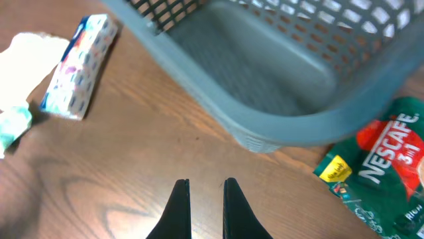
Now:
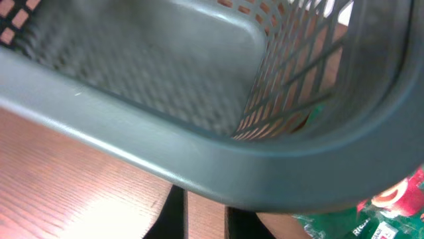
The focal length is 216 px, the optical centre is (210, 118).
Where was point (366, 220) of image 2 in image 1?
[419, 206]
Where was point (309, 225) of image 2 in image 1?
[359, 207]
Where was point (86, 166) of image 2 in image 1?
[170, 154]
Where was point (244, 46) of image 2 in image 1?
[293, 61]
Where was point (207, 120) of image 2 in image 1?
hidden
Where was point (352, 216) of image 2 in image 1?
[401, 200]
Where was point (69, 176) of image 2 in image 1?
[158, 161]
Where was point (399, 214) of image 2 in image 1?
out of view
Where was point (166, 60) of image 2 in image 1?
[230, 75]
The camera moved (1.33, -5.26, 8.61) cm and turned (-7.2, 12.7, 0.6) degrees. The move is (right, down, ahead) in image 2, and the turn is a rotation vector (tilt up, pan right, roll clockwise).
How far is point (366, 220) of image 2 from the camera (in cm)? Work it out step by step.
In image 1: (419, 206)
Lens distortion: small
With the camera's turn undone = (419, 206) rotated by (7.2, -12.7, -0.6) degrees = (337, 163)
Shift in y = 163 - 220 = -57 px
Pixels from centre = 163 - 118 = 45 px
Depth = (focal length · move down - pixels from centre · move ahead) / shift = (216 · (-5.26) - 45 · 8.61) / (-57) = (-1136.16 - 387.45) / (-57) = -1523.61 / (-57) = 26.7 cm
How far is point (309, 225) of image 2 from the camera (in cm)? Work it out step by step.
In image 1: (359, 207)
Lens distortion: small
With the camera's turn undone = (359, 207) rotated by (7.2, -12.7, -0.6) degrees = (293, 168)
Shift in y = 168 - 225 = -57 px
Pixels from centre = 168 - 118 = 50 px
Depth = (focal length · move down - pixels from centre · move ahead) / shift = (216 · (-5.26) - 50 · 8.61) / (-57) = (-1136.16 - 430.5) / (-57) = -1566.66 / (-57) = 27.5 cm
